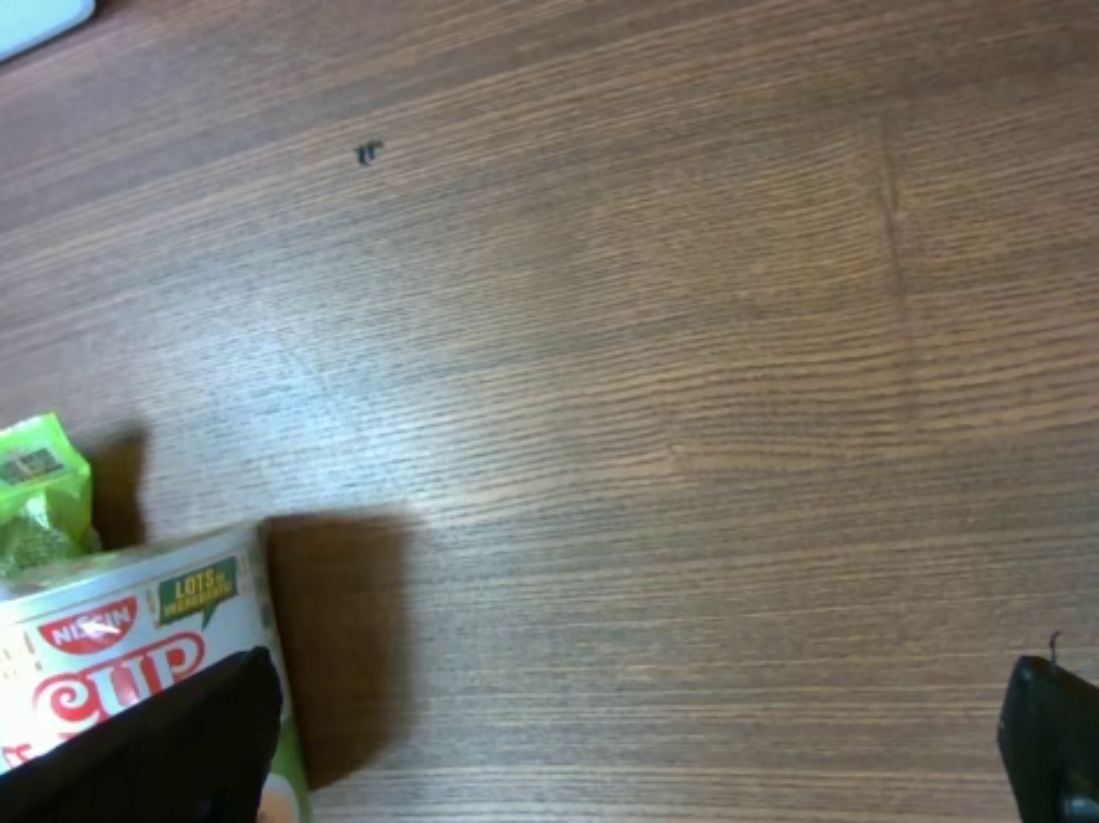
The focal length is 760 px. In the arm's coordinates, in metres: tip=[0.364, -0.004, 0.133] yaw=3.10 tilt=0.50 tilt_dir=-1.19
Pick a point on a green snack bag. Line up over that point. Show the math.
Green snack bag: at (5, 490)
Going straight down, the gripper lands at: (741, 539)
Gap right in the picture ≈ -0.276 m
Gap up in the picture ≈ 0.010 m
Picture right, in the arm's axes = (cos(yaw), sin(yaw)) = (cos(3.10), sin(3.10)) = (-0.999, 0.042)
Picture up, in the arm's axes = (-sin(yaw), cos(yaw)) = (-0.042, -0.999)
Move = gap right × picture right + gap up × picture up = -0.276 × (-0.999, 0.042) + 0.010 × (-0.042, -0.999) = (0.275, -0.022) m
New position = tip + move = (0.364, -0.004) + (0.275, -0.022) = (0.639, -0.026) m
Length of the move = √(0.275² + (-0.022)²) = 0.276 m
Lined up already (within 0.02 m)? 0.276 ≥ 0.02, so no
